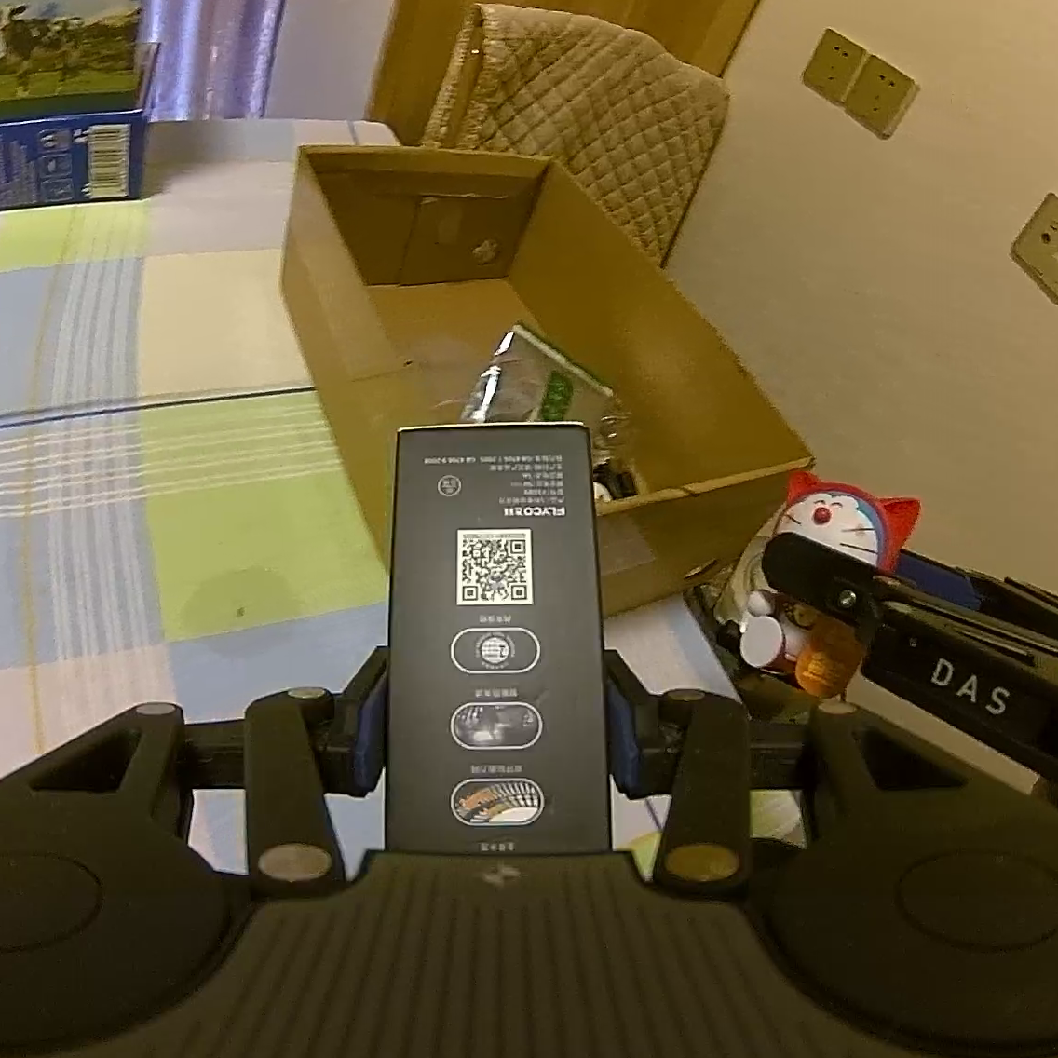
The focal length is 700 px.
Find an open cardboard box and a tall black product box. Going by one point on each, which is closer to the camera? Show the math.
Open cardboard box: at (352, 344), depth ≈ 37.3 cm
Tall black product box: at (496, 614), depth ≈ 13.5 cm
Comparison: 13.5 < 37.3
Closer: tall black product box
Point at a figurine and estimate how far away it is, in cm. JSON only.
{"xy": [846, 530], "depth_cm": 20.3}
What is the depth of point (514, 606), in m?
0.135
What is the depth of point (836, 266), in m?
0.786
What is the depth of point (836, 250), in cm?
78.1
